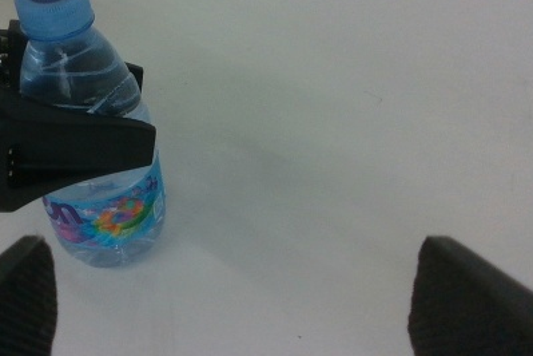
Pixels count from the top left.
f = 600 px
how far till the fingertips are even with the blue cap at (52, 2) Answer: 149 millimeters
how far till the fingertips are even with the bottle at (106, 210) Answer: 178 millimeters
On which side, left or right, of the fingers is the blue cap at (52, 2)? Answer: left
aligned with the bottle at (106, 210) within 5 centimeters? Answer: no
